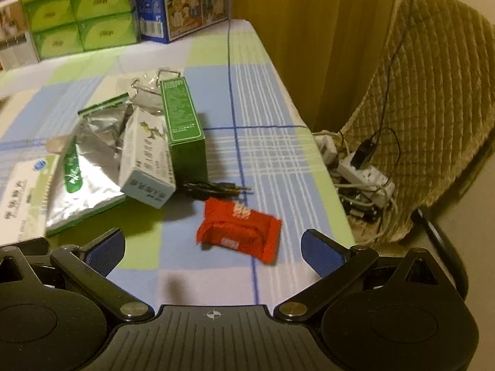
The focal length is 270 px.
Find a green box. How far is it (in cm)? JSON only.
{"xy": [187, 140], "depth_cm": 22.3}
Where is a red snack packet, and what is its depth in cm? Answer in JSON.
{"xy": [231, 225], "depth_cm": 19.9}
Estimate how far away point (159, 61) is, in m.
0.46
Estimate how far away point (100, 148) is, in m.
0.24
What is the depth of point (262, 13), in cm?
61.5
